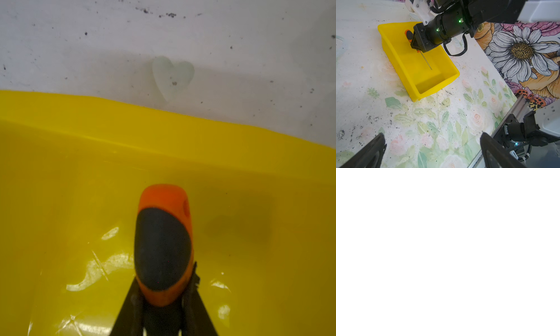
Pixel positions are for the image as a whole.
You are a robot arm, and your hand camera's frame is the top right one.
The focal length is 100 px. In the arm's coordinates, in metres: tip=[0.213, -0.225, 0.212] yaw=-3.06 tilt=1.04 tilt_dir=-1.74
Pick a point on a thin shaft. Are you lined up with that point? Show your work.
Thin shaft: pixel (426, 60)
Spot straight below the gripper: (403, 142)
Offset right in the image ≈ 0.051 m
Offset up in the image ≈ 0.272 m
Image right, in the arm's axes = (cos(yaw), sin(yaw)) = (cos(-3.06), sin(-3.06)) = (-0.997, -0.082)
Image up, in the arm's axes = (-sin(yaw), cos(yaw)) = (0.082, -0.997)
Move = offset right × image right + offset up × image up = 0.051 × (-0.997, -0.082) + 0.272 × (0.082, -0.997) = (-0.029, -0.275) m
Goal = tip + move = (0.213, -0.225) + (-0.029, -0.275) = (0.184, -0.500) m
Distance to move = √((-0.029)² + (-0.275)²) = 0.277 m
Lined up (within 0.02 m)? 0.277 ≥ 0.02, so no
